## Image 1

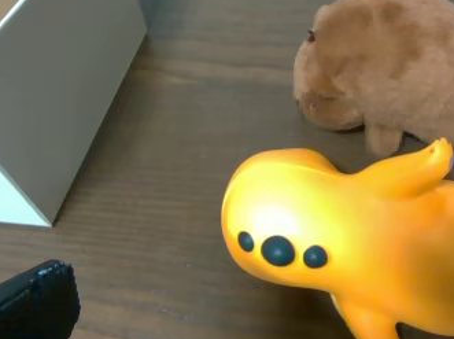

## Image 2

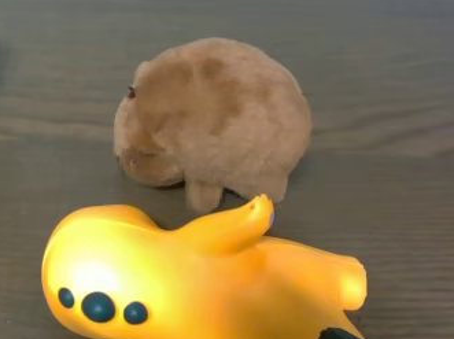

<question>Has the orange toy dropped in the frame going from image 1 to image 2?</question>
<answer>yes</answer>
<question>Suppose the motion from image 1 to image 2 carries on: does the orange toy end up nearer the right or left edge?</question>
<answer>left</answer>
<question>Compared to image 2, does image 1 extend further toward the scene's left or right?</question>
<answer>left</answer>
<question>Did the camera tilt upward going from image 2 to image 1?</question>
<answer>no</answer>
